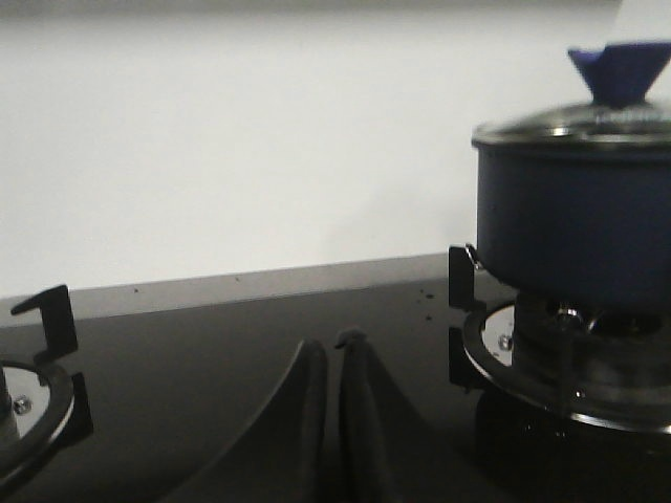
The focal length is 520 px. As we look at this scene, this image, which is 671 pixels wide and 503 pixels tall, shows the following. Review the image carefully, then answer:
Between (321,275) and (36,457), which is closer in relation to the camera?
(36,457)

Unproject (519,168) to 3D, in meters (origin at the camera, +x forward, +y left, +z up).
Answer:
(0.283, -0.100, 0.034)

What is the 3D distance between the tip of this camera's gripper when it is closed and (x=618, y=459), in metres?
0.207

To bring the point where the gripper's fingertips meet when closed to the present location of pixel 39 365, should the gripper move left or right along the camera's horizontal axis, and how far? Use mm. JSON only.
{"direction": "left", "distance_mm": 210}

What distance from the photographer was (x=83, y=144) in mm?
516

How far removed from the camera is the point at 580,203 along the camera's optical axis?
10.46 inches

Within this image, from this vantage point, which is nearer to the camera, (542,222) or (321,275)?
(542,222)

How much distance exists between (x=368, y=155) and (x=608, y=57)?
0.300 m

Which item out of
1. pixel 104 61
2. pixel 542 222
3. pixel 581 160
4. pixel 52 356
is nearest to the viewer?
pixel 581 160

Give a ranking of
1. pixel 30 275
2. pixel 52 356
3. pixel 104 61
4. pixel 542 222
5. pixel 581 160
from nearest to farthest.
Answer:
pixel 581 160 < pixel 542 222 < pixel 52 356 < pixel 104 61 < pixel 30 275

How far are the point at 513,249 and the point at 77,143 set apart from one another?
1.409ft

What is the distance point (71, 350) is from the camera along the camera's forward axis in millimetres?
385

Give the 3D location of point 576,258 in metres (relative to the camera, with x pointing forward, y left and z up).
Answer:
(0.274, -0.126, -0.015)

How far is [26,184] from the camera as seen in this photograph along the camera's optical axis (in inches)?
20.38

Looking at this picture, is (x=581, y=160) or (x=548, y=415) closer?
(x=581, y=160)

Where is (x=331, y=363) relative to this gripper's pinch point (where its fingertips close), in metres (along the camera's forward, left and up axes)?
(0.249, 0.003, -0.061)

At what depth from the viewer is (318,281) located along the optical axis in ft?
1.752

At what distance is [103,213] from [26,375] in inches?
8.39

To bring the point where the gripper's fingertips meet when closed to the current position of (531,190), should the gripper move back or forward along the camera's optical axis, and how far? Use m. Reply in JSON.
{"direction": "forward", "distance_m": 0.164}

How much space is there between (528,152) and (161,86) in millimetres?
378

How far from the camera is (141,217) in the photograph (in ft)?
1.784

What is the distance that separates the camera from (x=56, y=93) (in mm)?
500

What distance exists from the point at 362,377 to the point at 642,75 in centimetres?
27.8

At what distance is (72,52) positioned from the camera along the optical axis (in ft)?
1.620

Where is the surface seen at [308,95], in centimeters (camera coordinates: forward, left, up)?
(54.0, 2.9, 14.0)

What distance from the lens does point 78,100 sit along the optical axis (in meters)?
0.505

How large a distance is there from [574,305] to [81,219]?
467mm
